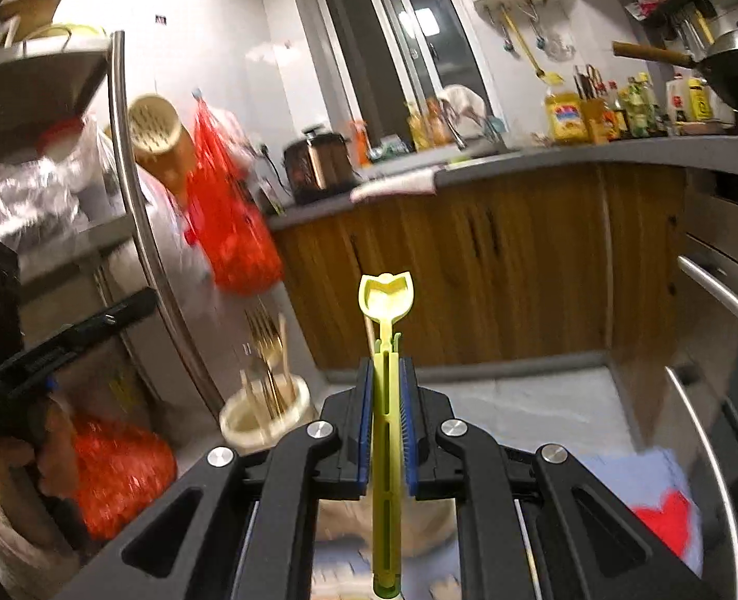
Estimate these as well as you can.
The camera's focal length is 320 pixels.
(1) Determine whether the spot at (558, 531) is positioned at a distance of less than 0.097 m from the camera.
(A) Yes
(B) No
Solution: A
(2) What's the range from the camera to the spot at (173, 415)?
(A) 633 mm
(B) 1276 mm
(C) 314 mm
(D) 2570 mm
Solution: A
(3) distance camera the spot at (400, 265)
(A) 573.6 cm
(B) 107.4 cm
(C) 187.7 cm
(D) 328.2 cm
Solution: B
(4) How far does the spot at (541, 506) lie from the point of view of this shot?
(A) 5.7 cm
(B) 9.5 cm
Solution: A
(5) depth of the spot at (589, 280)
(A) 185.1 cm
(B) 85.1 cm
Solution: B
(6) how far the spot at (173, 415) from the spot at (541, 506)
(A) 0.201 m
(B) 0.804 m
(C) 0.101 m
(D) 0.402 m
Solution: B
